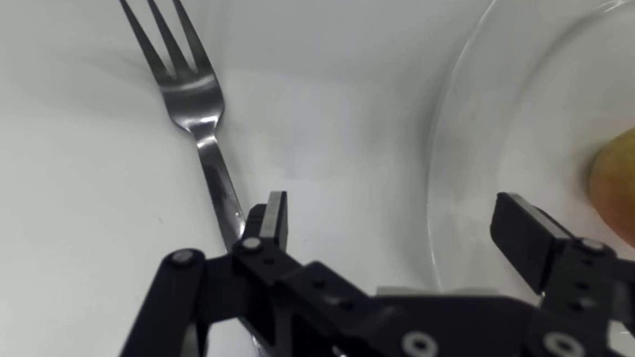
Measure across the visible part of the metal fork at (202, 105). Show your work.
Physical size ≈ 2.5 cm
Endpoints: (171, 120), (223, 97)
Size in the image = √((223 - 171)² + (120 - 97)²) = 57 px
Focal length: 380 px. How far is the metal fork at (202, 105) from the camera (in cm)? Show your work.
Depth = focal length · physical size / size in the image = 380 · 2.5 / 57 = 16.7 cm
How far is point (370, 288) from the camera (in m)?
0.195
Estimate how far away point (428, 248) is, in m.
0.193
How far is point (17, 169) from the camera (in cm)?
16.4
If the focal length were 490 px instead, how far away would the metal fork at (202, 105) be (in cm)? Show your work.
Depth = focal length · physical size / size in the image = 490 · 2.5 / 57 = 21.5 cm
